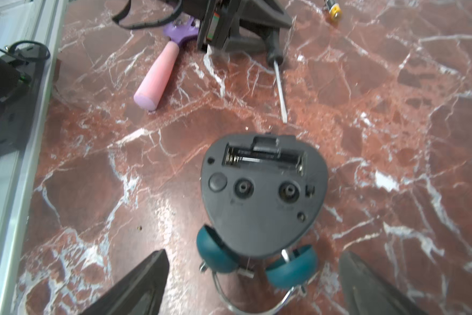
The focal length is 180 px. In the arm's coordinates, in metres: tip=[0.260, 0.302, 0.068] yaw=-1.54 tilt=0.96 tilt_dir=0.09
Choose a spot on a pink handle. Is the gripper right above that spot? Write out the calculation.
Pink handle: pixel (149, 92)
Going straight down, the gripper lands at: (253, 258)
Gap right in the image ≈ -0.126 m
Gap up in the image ≈ 0.161 m
Image right, in the arm's axes = (cos(yaw), sin(yaw)) = (cos(-1.54), sin(-1.54)) = (0.031, -1.000)
Image up, in the arm's axes = (-sin(yaw), cos(yaw)) = (1.000, 0.031)
Move = gap right * image right + gap up * image up = -0.126 * (0.031, -1.000) + 0.161 * (1.000, 0.031) = (0.157, 0.131) m
New position = tip + move = (0.260, 0.302) + (0.157, 0.131) = (0.417, 0.433) m
Distance to move = sqrt(0.157^2 + 0.131^2) = 0.204 m
Lined up (within 0.02 m)? 0.204 >= 0.02, so no
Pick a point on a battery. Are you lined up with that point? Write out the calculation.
Battery: pixel (335, 7)
Going straight down, the gripper lands at: (253, 258)
Gap right in the image ≈ 0.118 m
Gap up in the image ≈ 0.303 m
Image right, in the arm's axes = (cos(yaw), sin(yaw)) = (cos(-1.54), sin(-1.54)) = (0.031, -1.000)
Image up, in the arm's axes = (-sin(yaw), cos(yaw)) = (1.000, 0.031)
Move = gap right * image right + gap up * image up = 0.118 * (0.031, -1.000) + 0.303 * (1.000, 0.031) = (0.307, -0.109) m
New position = tip + move = (0.260, 0.302) + (0.307, -0.109) = (0.567, 0.193) m
Distance to move = sqrt(0.307^2 + (-0.109)^2) = 0.326 m
Lined up (within 0.02 m)? 0.326 >= 0.02, so no
